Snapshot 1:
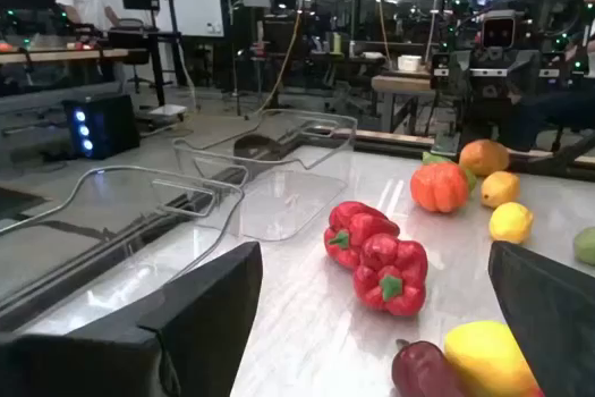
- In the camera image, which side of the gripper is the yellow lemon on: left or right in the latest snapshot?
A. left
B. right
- B
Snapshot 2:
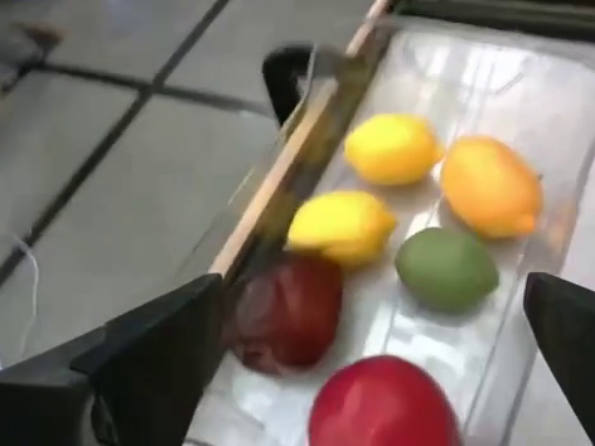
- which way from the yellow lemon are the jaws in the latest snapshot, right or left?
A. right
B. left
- B
